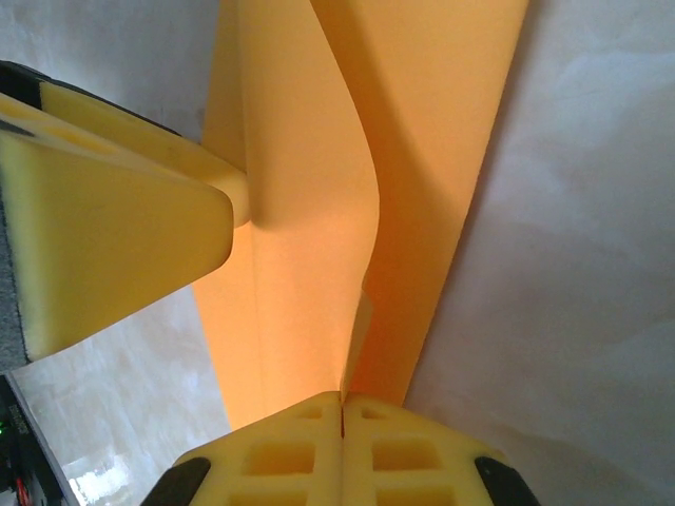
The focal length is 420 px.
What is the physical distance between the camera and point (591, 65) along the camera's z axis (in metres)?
0.064

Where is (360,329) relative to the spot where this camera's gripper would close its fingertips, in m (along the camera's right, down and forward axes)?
(0.005, -0.018, 0.005)

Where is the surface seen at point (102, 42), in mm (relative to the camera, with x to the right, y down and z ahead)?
(-101, -93, 177)

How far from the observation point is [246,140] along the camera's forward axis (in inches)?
4.57

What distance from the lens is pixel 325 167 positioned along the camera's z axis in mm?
99

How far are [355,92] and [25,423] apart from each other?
43.7 centimetres

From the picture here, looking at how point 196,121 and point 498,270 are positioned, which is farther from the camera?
point 196,121

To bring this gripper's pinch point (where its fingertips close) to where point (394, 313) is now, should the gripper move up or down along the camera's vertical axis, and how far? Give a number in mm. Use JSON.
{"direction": "up", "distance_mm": 23}

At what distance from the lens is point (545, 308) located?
7.3cm

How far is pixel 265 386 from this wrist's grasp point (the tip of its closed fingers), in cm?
3.9

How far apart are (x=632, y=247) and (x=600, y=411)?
0.028 metres

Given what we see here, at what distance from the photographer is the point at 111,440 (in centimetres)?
23.0

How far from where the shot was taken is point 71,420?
0.913 feet

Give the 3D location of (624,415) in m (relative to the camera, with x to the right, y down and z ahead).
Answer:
(0.047, 0.026, 0.067)

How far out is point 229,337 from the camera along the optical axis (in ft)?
0.457

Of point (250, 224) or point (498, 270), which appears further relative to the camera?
point (250, 224)

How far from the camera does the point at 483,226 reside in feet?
0.257

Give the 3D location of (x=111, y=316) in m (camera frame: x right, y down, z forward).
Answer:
(-0.039, 0.010, 0.070)

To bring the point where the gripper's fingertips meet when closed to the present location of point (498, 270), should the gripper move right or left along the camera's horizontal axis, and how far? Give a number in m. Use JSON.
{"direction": "right", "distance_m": 0.029}

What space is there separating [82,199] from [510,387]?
8.1cm

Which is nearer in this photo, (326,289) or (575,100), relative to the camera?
(575,100)

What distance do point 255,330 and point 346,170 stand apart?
61mm

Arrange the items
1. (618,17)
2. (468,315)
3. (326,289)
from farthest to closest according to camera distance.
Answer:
1. (326,289)
2. (468,315)
3. (618,17)

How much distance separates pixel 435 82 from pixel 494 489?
69mm

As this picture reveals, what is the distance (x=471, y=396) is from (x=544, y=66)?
0.205 ft

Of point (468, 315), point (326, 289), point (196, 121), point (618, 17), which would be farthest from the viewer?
point (196, 121)

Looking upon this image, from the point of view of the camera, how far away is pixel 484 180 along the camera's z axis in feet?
0.253
